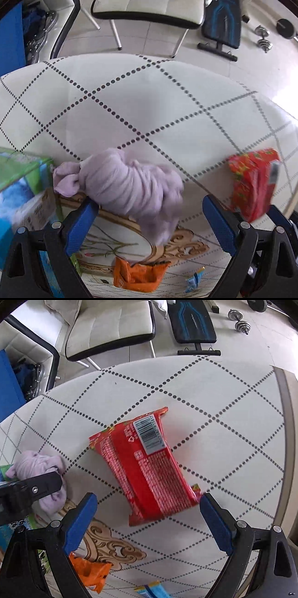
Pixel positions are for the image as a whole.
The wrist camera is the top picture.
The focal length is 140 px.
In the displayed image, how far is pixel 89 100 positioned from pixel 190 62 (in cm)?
87.4

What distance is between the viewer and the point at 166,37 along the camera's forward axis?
0.691 meters

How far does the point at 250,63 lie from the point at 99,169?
124.4 centimetres

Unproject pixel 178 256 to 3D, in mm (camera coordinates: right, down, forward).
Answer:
(43, 157, 156)

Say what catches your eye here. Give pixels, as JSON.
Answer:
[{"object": "orange foil pouch", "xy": [139, 275]}]

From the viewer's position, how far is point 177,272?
173 millimetres

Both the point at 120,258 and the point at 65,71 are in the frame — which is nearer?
the point at 65,71

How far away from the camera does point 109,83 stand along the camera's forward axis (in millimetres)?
100

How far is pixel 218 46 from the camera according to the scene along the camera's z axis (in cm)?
67.4

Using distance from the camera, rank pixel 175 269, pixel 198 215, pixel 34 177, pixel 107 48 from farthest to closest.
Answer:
pixel 107 48, pixel 175 269, pixel 198 215, pixel 34 177

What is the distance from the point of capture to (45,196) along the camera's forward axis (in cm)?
10.4

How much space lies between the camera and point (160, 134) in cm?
11.2

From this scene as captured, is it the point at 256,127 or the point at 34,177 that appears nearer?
the point at 34,177

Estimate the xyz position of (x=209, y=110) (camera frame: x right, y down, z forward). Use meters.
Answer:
(0.051, -0.033, 0.108)

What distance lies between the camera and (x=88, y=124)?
108 millimetres

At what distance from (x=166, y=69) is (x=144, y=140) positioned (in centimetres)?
6.2

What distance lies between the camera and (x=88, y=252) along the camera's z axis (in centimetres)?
15.0

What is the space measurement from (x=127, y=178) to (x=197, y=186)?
0.241 ft
